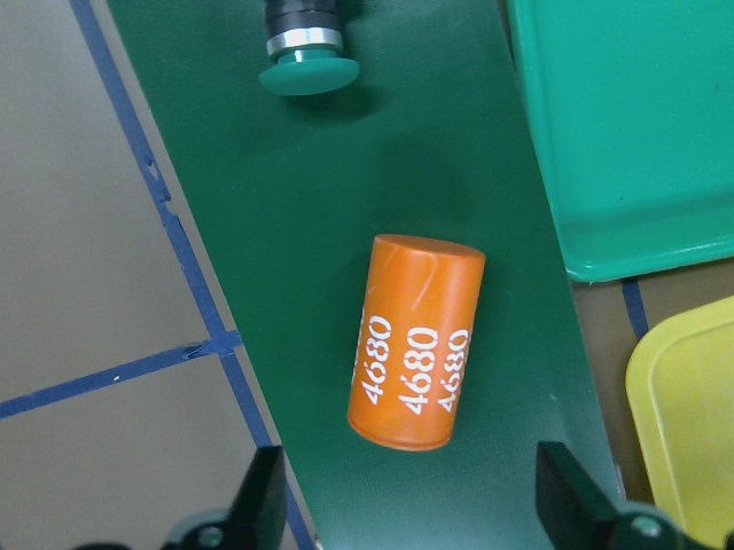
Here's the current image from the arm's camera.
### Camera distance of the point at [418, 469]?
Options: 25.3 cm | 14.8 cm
25.3 cm

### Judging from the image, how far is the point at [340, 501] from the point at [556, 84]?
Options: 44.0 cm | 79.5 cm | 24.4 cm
24.4 cm

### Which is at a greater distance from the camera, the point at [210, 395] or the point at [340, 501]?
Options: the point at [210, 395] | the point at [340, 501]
the point at [210, 395]

